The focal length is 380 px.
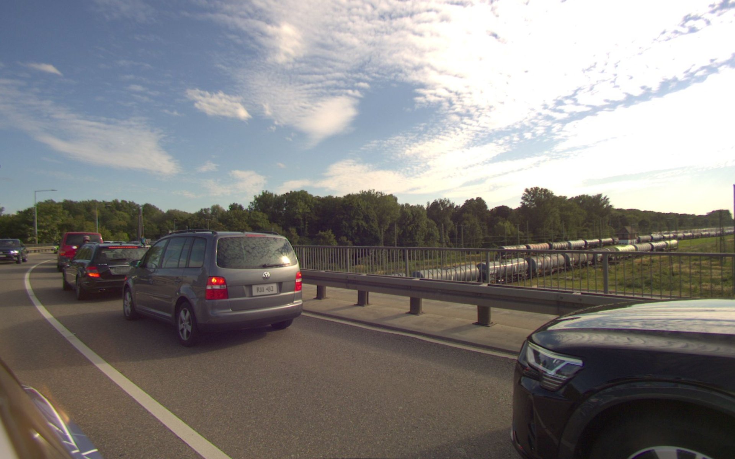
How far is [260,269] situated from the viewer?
530 cm

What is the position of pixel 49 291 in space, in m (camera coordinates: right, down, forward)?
(-9.36, 1.86, 11.46)

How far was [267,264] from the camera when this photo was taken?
5.56 metres

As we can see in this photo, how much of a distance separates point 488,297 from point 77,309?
5384 centimetres

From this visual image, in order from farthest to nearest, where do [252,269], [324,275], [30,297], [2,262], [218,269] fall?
[2,262] > [30,297] > [324,275] > [252,269] > [218,269]

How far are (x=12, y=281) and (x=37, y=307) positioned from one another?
8916 millimetres

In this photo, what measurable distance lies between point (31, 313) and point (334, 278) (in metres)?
6.40

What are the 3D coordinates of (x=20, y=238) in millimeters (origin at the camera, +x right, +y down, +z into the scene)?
(-65368, 2015, 73033)

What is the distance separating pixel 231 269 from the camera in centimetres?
513

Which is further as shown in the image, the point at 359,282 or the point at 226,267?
the point at 359,282

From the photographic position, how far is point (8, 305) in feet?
29.2

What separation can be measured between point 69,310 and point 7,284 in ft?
27.9

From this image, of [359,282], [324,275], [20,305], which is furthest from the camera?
[20,305]

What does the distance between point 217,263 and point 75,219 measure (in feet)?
309

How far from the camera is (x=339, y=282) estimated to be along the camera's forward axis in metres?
7.84

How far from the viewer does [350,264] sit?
468 inches

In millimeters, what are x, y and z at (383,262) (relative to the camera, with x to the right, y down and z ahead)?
(632, 972, 10986)

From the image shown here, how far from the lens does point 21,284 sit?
44.4ft

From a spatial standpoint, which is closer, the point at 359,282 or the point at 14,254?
the point at 359,282

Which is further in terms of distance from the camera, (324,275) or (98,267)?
(98,267)

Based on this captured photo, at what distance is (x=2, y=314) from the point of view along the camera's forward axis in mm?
7784

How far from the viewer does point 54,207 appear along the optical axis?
78150mm

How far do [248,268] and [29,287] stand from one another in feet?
39.9
